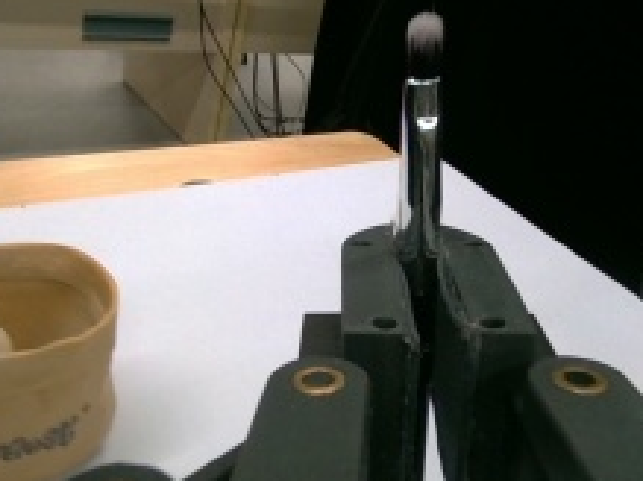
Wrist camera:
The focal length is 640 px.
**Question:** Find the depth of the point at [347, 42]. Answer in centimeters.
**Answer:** around 152.6 centimeters

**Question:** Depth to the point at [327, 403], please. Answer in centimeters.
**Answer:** around 6.8 centimeters

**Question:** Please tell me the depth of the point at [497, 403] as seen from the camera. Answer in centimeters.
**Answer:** around 7.9 centimeters

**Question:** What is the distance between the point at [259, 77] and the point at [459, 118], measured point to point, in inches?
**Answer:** around 24.3 inches

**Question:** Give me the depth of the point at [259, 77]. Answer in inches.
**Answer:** around 72.5 inches

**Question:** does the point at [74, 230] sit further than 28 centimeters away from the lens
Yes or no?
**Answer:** yes

